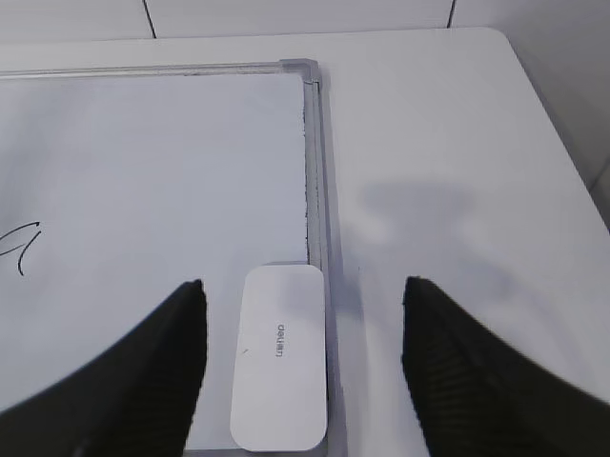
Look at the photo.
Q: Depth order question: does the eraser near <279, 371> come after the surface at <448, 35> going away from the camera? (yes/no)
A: no
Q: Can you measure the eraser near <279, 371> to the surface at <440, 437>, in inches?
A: Around 8.9 in.
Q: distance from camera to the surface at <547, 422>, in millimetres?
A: The camera is 63 mm from the surface at <547, 422>.
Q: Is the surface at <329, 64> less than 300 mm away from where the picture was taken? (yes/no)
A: no
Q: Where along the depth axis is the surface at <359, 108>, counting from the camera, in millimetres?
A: Looks like 536 mm.
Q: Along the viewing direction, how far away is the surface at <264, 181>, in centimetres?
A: Its depth is about 45.9 cm.
